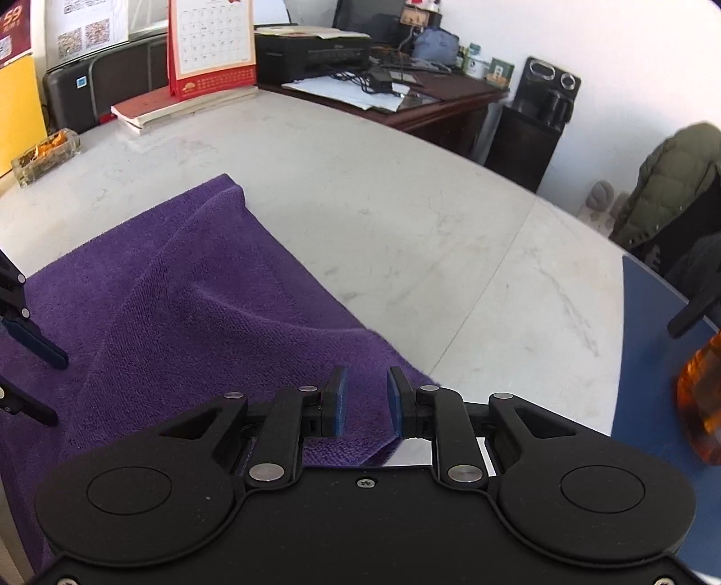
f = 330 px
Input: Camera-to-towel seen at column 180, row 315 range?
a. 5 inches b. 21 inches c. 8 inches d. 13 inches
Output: c.
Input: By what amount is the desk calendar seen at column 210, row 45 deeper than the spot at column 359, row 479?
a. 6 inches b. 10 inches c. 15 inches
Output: c.
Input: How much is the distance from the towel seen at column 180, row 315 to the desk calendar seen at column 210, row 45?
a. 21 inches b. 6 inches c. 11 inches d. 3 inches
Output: a.
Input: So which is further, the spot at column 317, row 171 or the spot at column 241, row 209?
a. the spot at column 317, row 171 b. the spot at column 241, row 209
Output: a.
